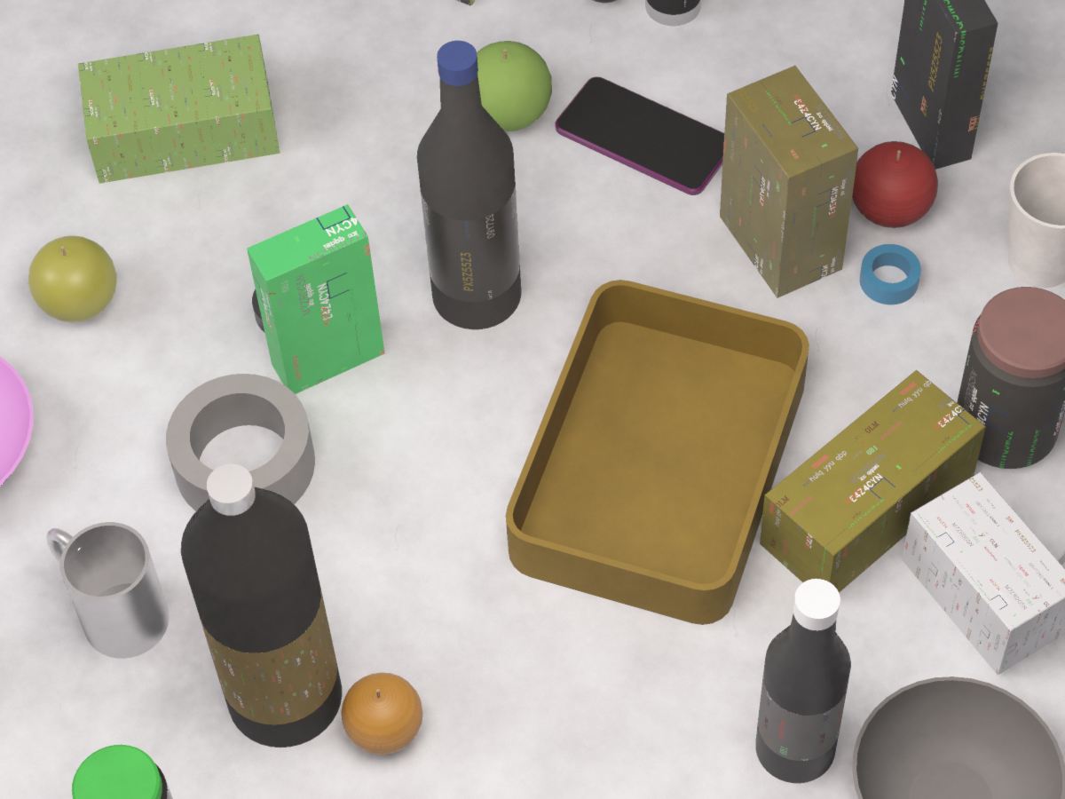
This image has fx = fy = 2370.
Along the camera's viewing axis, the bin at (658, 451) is 192 cm out.
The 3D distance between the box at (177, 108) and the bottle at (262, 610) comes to 61 cm.
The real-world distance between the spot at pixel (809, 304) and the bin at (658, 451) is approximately 20 cm.
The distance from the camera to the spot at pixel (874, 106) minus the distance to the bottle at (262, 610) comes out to 50 cm.
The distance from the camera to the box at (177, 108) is 206 cm.
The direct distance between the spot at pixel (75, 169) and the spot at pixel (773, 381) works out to 65 cm.
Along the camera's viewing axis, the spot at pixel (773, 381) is 195 cm out.
